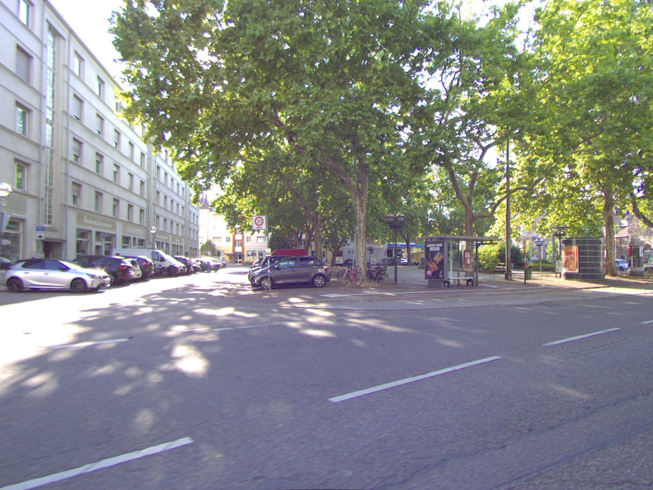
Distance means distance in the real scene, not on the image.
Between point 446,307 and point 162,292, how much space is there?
10448 mm

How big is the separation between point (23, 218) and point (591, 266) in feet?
116

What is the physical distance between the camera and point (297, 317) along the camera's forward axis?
9.10 m

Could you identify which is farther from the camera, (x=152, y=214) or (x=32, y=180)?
(x=152, y=214)

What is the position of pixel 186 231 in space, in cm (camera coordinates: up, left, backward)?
(220, 2443, -7034)

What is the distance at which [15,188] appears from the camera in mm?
21980

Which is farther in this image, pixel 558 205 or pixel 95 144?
pixel 558 205

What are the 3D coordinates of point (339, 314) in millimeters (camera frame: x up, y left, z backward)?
(-1591, -308, -9580)

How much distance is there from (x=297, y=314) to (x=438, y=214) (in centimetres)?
6734

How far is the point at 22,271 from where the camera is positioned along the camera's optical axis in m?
17.3

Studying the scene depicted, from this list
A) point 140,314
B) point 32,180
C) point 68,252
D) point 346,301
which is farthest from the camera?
point 68,252

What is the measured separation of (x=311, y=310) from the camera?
10.4 m

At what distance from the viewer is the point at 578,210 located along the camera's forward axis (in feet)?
119

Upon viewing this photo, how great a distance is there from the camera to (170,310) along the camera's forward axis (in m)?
9.87

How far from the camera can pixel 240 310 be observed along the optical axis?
403 inches

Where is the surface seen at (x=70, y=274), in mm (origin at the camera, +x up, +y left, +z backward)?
(-1222, 11151, -17501)

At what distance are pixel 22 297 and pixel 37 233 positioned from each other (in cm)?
1176

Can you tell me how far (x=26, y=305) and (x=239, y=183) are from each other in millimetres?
26337

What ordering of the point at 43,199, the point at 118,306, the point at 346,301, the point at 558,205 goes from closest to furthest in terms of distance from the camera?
the point at 118,306, the point at 346,301, the point at 43,199, the point at 558,205

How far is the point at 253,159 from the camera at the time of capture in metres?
35.7

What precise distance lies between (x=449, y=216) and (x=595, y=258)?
160ft

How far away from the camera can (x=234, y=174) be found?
37.8 m

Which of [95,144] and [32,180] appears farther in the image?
[95,144]
